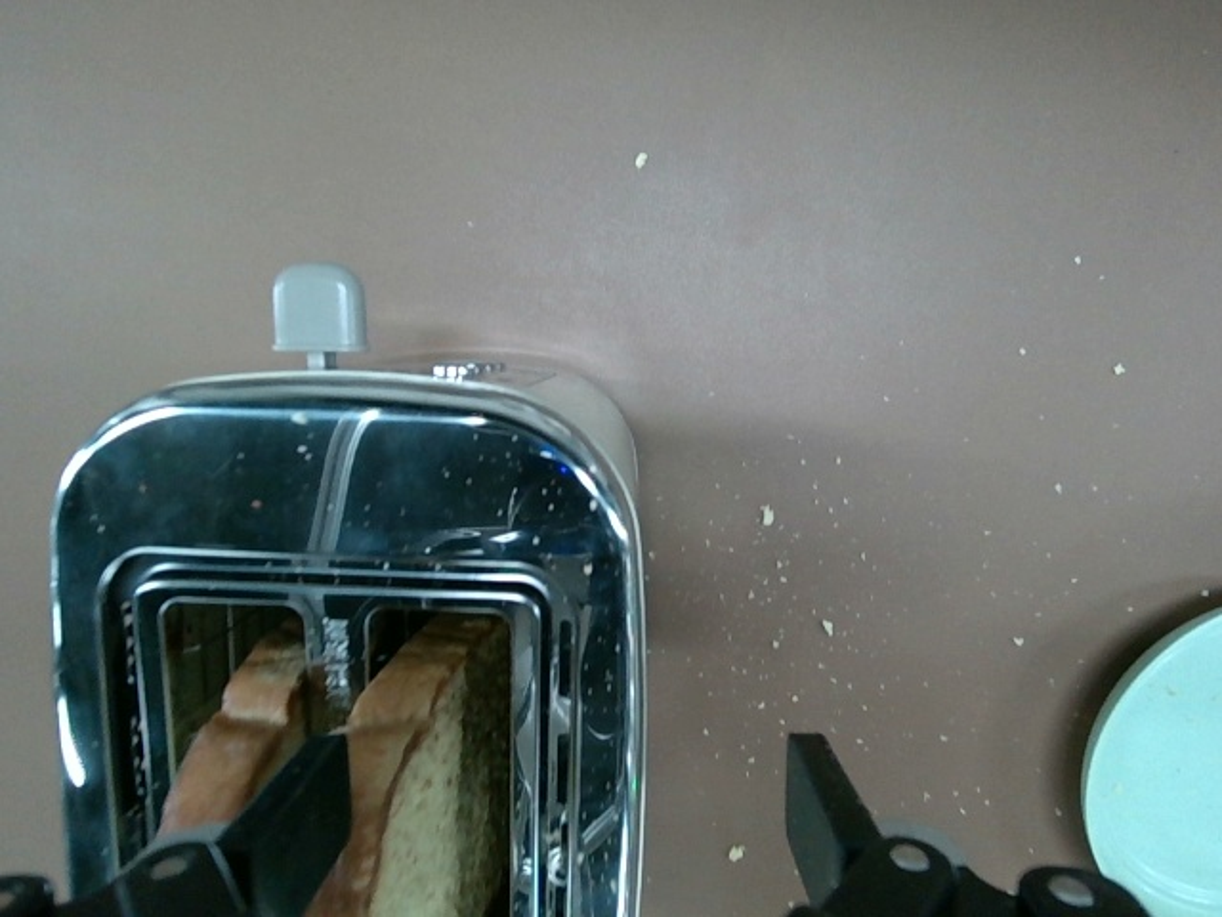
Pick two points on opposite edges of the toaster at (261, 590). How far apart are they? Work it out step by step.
Physical span ≈ 14.6 cm
Edges: (52, 590), (642, 590)
Span in the image = 642 - 52 = 590 px
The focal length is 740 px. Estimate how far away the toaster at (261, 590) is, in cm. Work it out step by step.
Depth = focal length * physical span / span in the image = 740 * 14.6 / 590 = 18.3 cm
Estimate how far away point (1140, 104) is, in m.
0.332
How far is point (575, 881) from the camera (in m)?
0.194
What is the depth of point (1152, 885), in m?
0.385
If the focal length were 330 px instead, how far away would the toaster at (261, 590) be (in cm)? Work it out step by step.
Depth = focal length * physical span / span in the image = 330 * 14.6 / 590 = 8.2 cm
